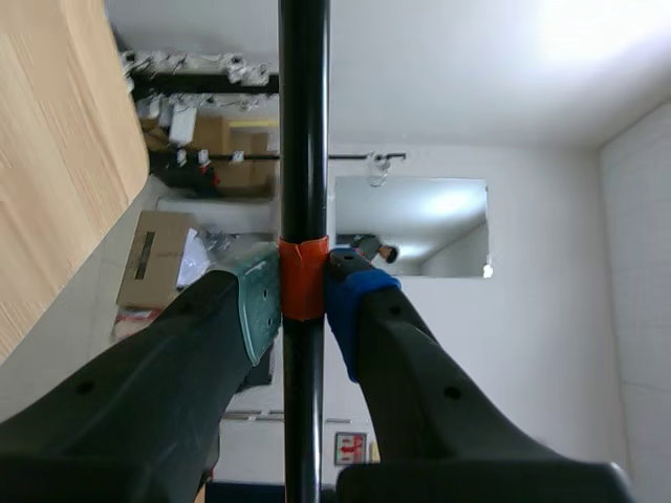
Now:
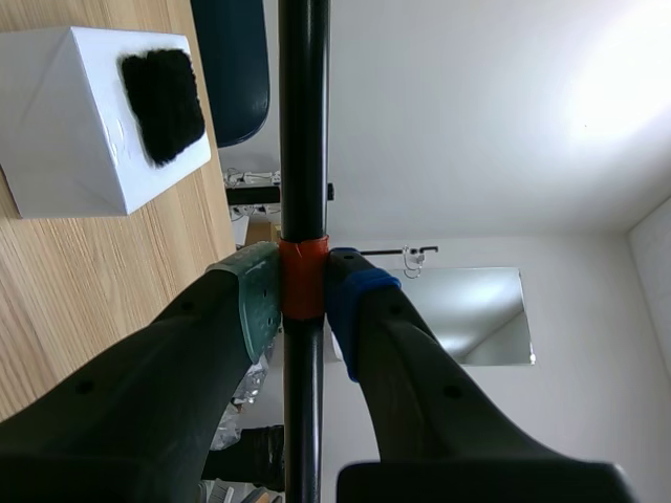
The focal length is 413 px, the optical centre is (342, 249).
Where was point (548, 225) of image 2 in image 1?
[521, 137]
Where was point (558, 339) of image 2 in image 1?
[515, 254]
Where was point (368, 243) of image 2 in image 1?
[330, 146]
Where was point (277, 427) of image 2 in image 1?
hidden
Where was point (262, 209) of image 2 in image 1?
[211, 100]
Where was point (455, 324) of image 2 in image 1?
[414, 233]
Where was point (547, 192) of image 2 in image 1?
[526, 99]
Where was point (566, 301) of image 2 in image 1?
[528, 217]
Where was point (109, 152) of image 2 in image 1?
out of view
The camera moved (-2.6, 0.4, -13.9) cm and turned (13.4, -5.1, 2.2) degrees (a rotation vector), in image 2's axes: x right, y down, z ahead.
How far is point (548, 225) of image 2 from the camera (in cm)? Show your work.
Same point in image 1: (521, 137)
Lens distortion: small
Corrected for the turn = (521, 137) rotated by (-13.4, 5.1, -2.2) degrees = (556, 226)
Shift in x = 556 - 548 = 8 px, too small to triangulate
Depth ≈ 247.0 cm
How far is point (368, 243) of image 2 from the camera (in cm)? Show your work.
Same point in image 1: (330, 146)
Lens distortion: small
Corrected for the turn = (330, 146) rotated by (-13.4, 5.1, -2.2) degrees = (365, 244)
Shift in x = 365 - 368 = -3 px, too small to triangulate
Depth ≈ 266.4 cm
